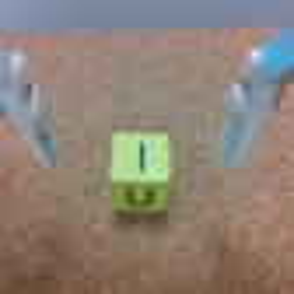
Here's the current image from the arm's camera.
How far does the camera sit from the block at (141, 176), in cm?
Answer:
Looks like 21 centimetres.
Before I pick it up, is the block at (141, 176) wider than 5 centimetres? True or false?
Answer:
false
